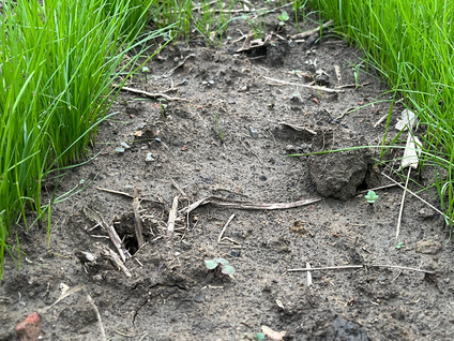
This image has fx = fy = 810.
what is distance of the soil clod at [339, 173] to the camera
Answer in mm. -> 556 mm
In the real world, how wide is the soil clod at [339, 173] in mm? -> 43 mm
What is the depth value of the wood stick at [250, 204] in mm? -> 557 mm
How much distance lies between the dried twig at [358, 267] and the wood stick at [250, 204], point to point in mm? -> 90 mm
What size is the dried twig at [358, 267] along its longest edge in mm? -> 92 mm
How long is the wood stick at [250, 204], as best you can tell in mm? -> 90 mm
